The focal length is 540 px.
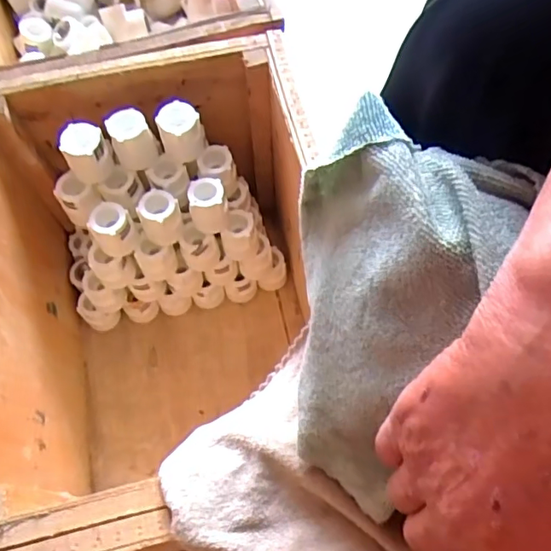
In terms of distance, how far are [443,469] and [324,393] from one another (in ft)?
0.352

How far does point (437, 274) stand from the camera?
23.3 centimetres

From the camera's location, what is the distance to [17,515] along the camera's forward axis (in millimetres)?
344

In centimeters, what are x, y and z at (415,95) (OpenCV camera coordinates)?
(7.4, -9.5, 28.2)

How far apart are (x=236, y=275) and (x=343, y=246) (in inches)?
15.32

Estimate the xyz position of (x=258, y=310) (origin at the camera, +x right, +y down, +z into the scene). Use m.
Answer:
(-0.021, 0.046, 0.691)

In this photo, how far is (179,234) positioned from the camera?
580 millimetres

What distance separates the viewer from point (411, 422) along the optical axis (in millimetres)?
198

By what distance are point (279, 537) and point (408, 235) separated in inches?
8.20

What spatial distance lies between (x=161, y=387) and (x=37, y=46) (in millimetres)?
514

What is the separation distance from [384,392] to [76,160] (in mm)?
402

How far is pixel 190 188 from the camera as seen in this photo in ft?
1.809

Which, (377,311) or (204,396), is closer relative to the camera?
(377,311)

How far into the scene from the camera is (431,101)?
283 mm

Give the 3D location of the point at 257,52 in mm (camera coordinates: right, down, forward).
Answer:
(-19, -226, 544)

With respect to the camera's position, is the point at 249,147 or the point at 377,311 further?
the point at 249,147

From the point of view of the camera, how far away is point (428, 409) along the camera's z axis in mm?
190

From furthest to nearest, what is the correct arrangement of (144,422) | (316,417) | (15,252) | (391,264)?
(144,422) → (15,252) → (316,417) → (391,264)

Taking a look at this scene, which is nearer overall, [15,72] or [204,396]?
[15,72]

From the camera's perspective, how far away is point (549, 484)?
162mm

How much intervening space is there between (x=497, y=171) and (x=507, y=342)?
0.401ft

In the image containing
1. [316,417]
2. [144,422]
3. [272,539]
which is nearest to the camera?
[316,417]

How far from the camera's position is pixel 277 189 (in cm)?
67.3
